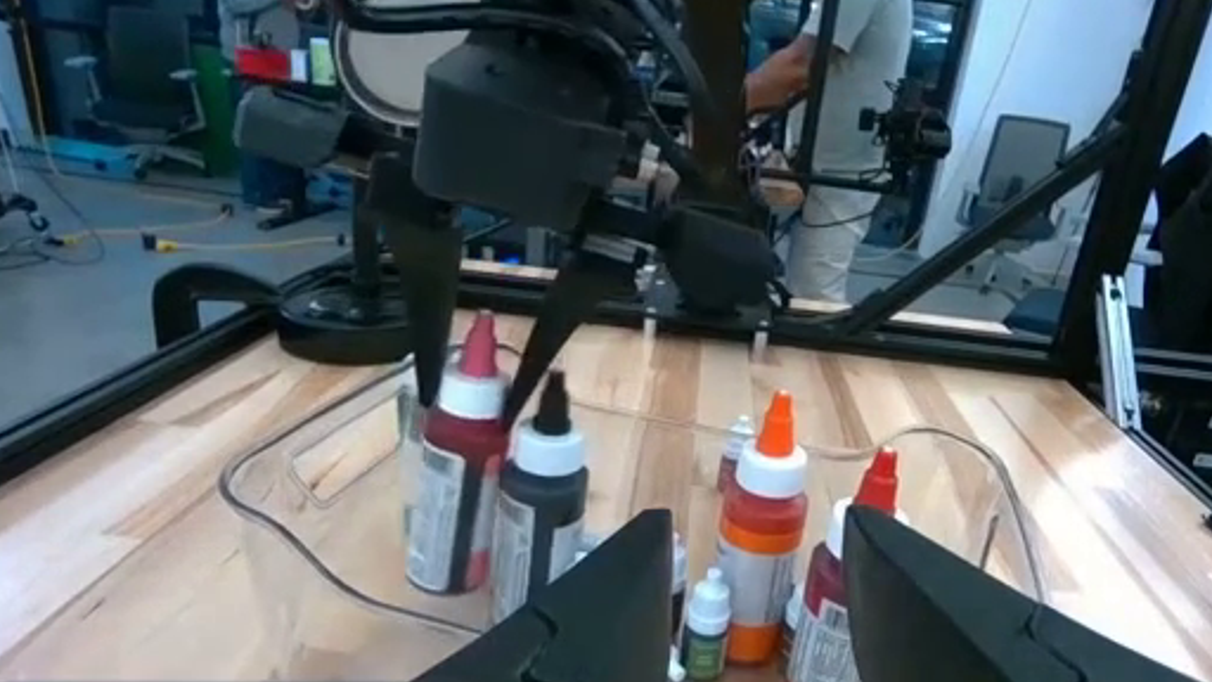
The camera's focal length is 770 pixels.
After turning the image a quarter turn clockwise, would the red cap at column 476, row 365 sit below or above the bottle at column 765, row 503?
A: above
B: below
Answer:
A
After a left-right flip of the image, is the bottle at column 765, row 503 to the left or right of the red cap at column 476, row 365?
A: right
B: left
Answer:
B
